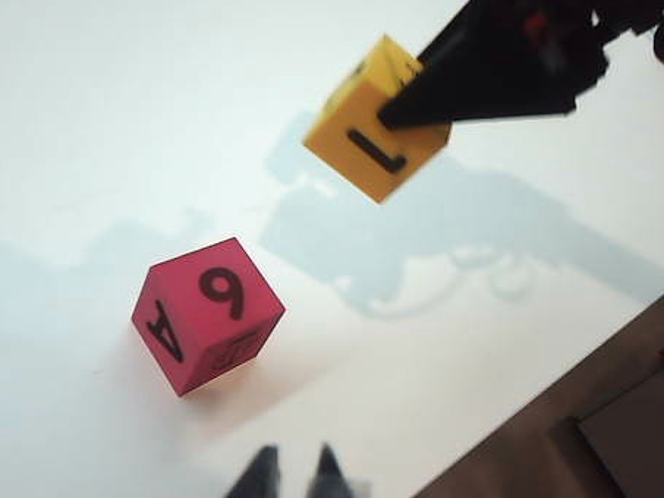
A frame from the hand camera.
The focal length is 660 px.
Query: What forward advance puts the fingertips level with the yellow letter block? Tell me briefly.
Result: About 215 mm, forward only.
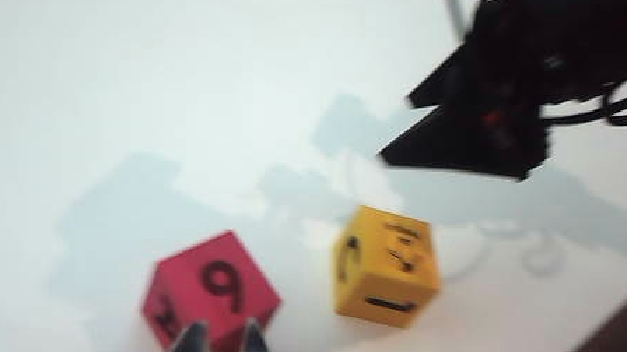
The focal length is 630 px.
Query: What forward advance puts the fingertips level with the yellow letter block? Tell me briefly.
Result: About 223 mm, forward only.
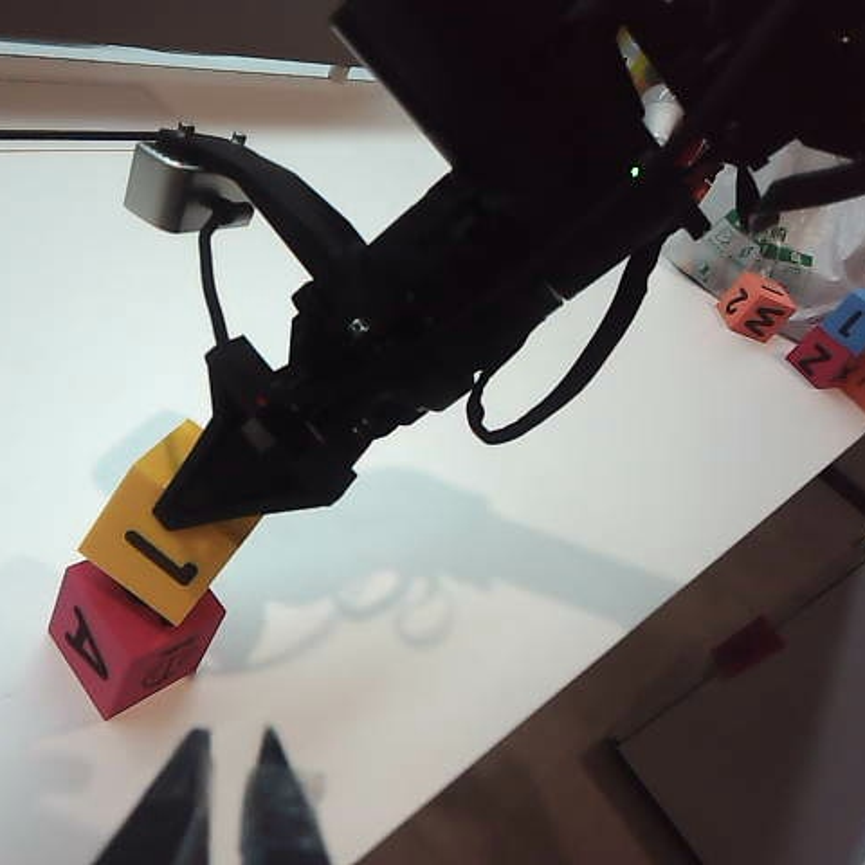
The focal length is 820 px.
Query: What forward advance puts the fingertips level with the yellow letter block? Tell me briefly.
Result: About 185 mm, forward only.
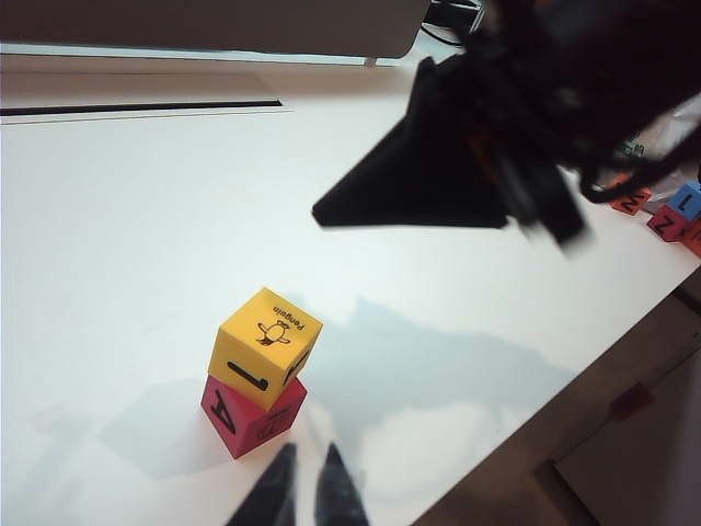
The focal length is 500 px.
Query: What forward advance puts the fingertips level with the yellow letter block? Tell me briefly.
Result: About 184 mm, forward only.
